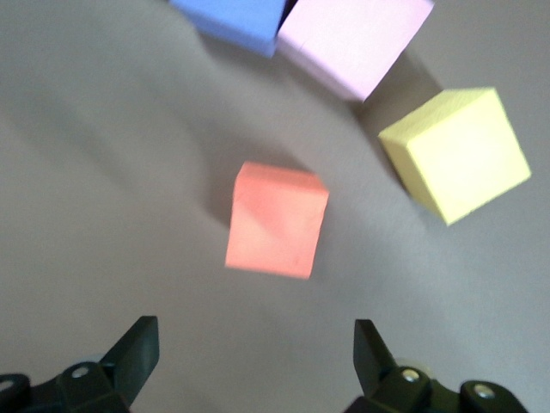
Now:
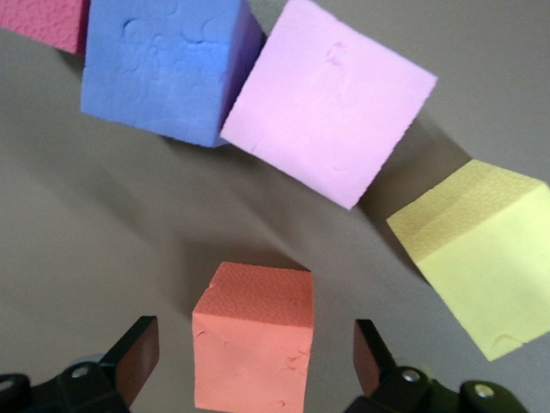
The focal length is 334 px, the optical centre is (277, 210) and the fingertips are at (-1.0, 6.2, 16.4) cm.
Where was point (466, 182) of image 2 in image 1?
[440, 101]
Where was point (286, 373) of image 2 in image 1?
[302, 233]
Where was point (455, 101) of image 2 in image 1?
[435, 42]
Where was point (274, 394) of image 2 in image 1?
[291, 251]
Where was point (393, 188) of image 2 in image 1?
[385, 108]
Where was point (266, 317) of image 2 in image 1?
[291, 186]
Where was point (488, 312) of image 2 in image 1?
[451, 183]
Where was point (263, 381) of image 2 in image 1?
[283, 240]
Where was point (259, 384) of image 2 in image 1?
[280, 242]
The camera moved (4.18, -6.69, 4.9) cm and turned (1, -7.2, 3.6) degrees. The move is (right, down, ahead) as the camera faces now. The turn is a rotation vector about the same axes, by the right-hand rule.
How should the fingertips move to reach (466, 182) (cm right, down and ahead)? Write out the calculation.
Match in image 1: (440, 101)
Lens distortion: small
Without the rotation = (440, 101) rotated by (-1, 7.2, -3.6) degrees = (487, 88)
Shift in y = 88 - 182 = -94 px
Pixels from centre = 88 - 210 = -122 px
Depth = (focal length * move down - pixels from centre * move ahead) / shift = (334 * (-6.69) - (-122) * 4.9) / (-94) = (-2234.46 - (-597.8)) / (-94) = -1636.66 / (-94) = 17.4 cm
Right of the camera = (x - centre x) * depth / focal length = (466 - 277) * 17.4 / 334 = 9.8 cm
Down from the camera = (y - centre y) * depth / focal length = (182 - 210) * 17.4 / 334 = -1.5 cm
From the fingertips = (right, down, depth) - fingertips = (9.8, -1.5, 17.4) - (-1.0, 6.2, 16.4) = (10.8, -7.7, 1.0) cm
Between the fingers? no
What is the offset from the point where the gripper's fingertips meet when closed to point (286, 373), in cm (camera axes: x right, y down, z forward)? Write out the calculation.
Match in image 1: (302, 233)
Lens distortion: small
Without the rotation = (302, 233) rotated by (-1, 7.2, -3.6) degrees = (346, 236)
Shift in y = 236 - 373 = -137 px
Pixels from centre = 236 - 210 = 26 px
Depth = (focal length * move down - pixels from centre * move ahead) / shift = (334 * (-6.69) - 26 * 4.9) / (-137) = (-2234.46 - 127.4) / (-137) = -2361.86 / (-137) = 17.2 cm
Right of the camera = (x - centre x) * depth / focal length = (286 - 277) * 17.2 / 334 = 0.5 cm
Down from the camera = (y - centre y) * depth / focal length = (373 - 210) * 17.2 / 334 = 8.4 cm
From the fingertips = (right, down, depth) - fingertips = (0.5, 8.4, 17.2) - (-1.0, 6.2, 16.4) = (1.5, 2.2, 0.8) cm
Between the fingers? no
